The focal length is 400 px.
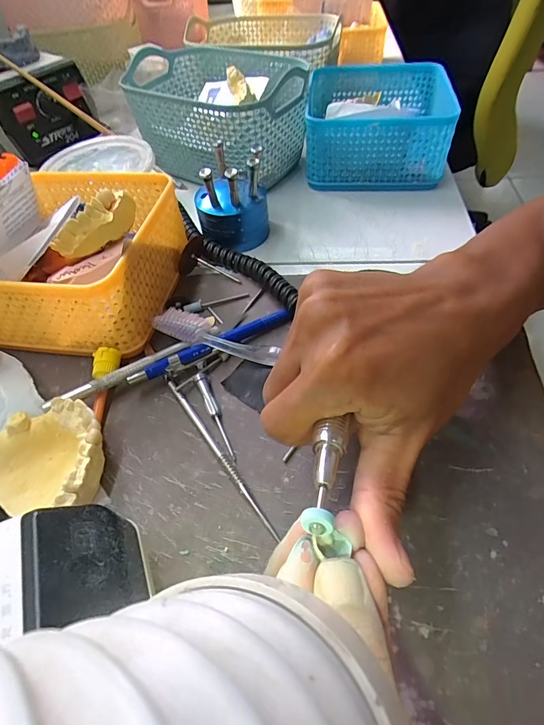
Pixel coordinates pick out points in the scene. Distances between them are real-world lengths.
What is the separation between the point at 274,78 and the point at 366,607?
447 millimetres

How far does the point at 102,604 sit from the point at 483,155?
130.5cm

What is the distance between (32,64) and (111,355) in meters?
0.388

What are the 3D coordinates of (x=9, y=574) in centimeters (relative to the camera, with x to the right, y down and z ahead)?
(-8.5, 6.8, 12.9)

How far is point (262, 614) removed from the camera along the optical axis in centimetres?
6.7

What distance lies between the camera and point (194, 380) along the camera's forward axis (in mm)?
250

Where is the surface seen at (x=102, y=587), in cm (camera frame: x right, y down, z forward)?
(-5.8, 7.7, 13.7)

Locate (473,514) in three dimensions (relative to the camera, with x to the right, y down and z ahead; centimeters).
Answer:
(9.8, 7.4, 19.4)

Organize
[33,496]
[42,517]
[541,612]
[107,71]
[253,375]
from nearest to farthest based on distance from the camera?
[42,517]
[541,612]
[33,496]
[253,375]
[107,71]

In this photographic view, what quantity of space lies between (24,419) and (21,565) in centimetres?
10.7

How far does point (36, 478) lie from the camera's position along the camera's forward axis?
216 mm

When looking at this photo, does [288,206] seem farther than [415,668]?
Yes

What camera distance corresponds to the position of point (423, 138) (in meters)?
0.340

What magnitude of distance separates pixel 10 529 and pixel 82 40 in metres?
0.640

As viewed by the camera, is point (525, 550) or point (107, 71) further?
point (107, 71)

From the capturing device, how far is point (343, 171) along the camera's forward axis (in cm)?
37.0

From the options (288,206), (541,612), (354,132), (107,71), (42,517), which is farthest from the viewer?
(107,71)

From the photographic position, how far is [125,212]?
0.276 m

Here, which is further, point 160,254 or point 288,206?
point 288,206

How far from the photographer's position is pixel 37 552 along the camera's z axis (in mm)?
133

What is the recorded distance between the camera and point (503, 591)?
17.4 cm

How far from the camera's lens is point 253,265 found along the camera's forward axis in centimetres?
30.3

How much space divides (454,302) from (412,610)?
13.4 centimetres
